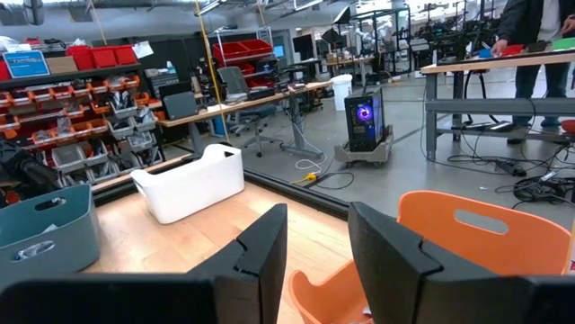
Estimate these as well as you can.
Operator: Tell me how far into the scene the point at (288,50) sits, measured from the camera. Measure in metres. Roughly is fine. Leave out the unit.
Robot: 5.3
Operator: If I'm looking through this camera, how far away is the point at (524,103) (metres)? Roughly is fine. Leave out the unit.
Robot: 1.9
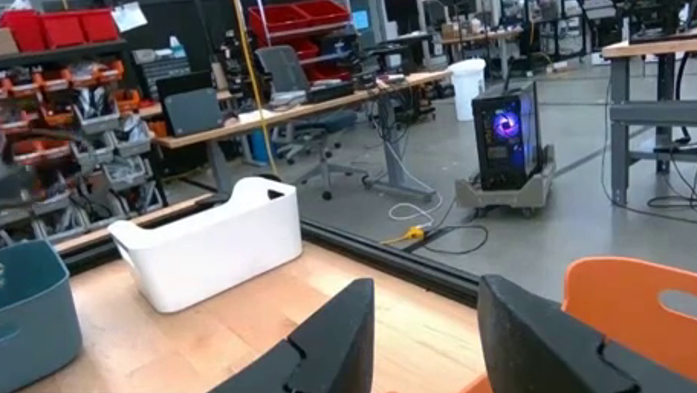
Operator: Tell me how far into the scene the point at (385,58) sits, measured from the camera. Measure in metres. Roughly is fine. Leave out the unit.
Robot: 4.2
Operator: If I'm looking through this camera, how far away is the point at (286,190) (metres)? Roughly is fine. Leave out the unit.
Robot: 0.6
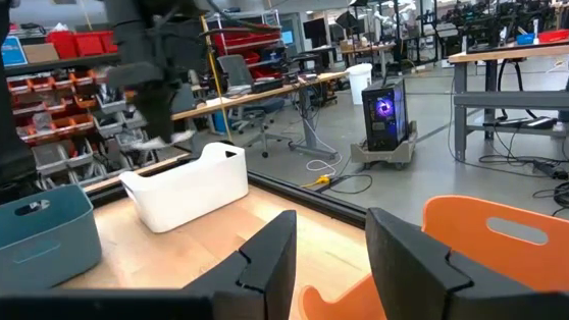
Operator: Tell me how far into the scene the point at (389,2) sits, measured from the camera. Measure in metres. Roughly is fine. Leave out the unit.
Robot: 4.8
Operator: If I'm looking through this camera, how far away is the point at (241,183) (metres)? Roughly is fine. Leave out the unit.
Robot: 0.6
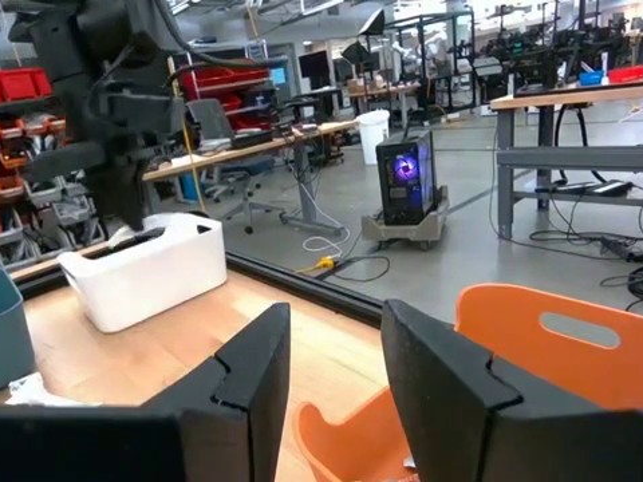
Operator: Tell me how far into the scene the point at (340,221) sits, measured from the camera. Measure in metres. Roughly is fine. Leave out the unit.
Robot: 3.5
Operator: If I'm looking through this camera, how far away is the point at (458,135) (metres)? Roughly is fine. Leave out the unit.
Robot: 5.2
